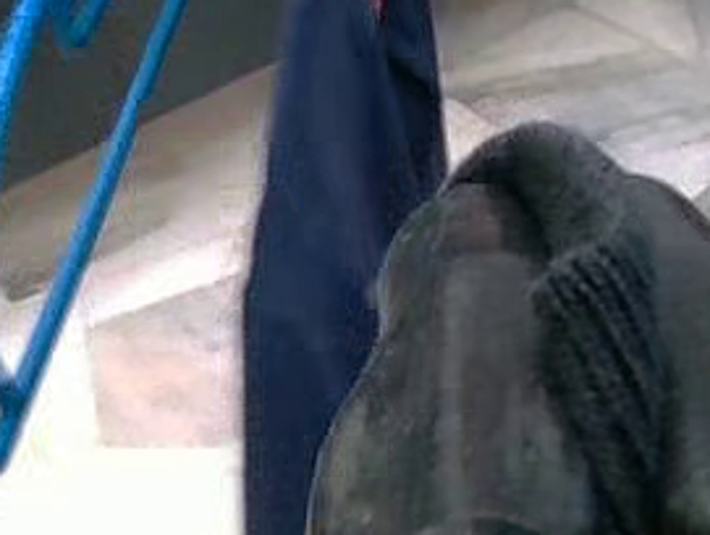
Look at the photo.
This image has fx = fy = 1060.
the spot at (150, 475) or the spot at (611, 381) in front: the spot at (611, 381)
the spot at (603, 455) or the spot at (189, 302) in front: the spot at (603, 455)
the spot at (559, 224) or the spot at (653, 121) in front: the spot at (559, 224)
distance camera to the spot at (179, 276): 1.263 metres
